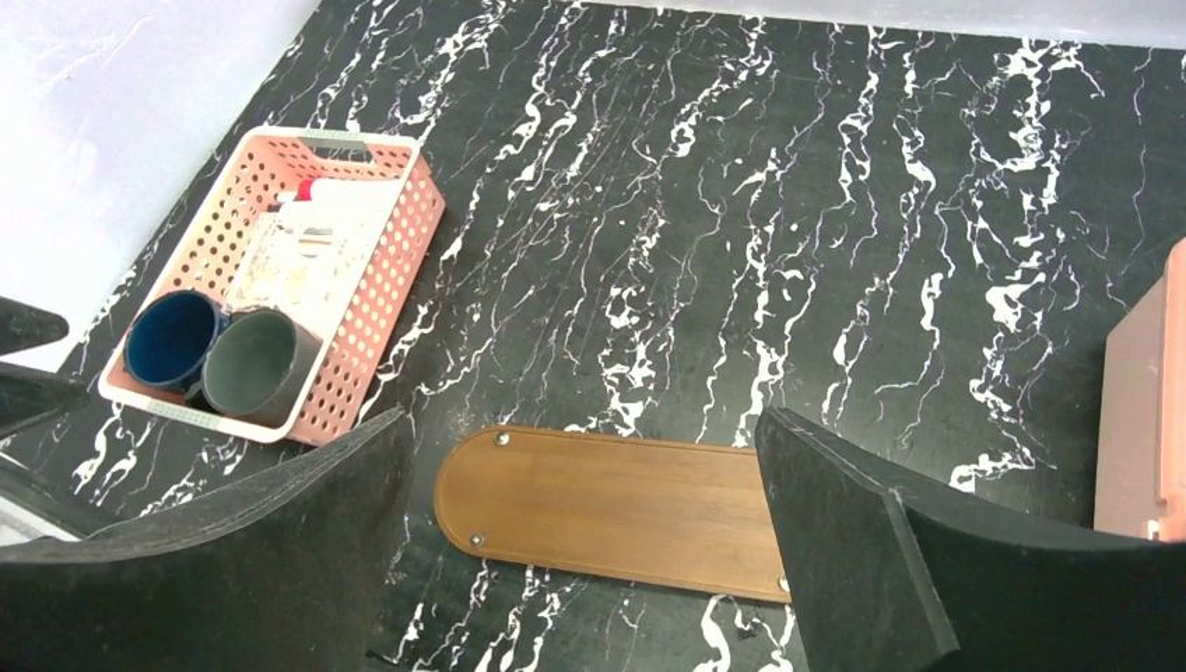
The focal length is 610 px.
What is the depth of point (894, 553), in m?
0.084
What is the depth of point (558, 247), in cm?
57.8
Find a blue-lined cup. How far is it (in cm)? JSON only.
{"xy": [183, 321], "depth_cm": 53.8}
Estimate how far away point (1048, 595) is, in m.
0.056
